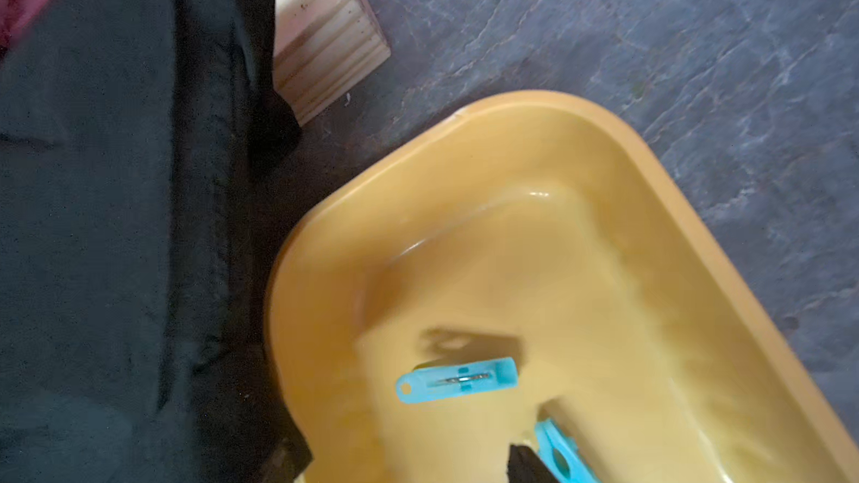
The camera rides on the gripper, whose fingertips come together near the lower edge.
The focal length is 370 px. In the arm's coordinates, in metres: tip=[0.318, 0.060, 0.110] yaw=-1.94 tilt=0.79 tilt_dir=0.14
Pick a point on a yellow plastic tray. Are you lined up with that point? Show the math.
Yellow plastic tray: pixel (613, 127)
Going straight down, the gripper lands at: (482, 410)
Offset right in the image ~ 0.061 m
Offset up in the image ~ 0.095 m
Image right, in the arm's axes = (cos(yaw), sin(yaw)) = (cos(-1.94), sin(-1.94)) = (-0.361, -0.933)
Image up, in the arm's axes = (-sin(yaw), cos(yaw)) = (0.933, -0.361)
Move = offset right * image right + offset up * image up = 0.061 * (-0.361, -0.933) + 0.095 * (0.933, -0.361) = (0.067, -0.091) m
Goal = tip + move = (0.318, 0.060) + (0.067, -0.091) = (0.385, -0.031) m
Distance to move = sqrt(0.067**2 + (-0.091)**2) = 0.113 m
Lined up (within 0.02 m)? 0.113 >= 0.02, so no
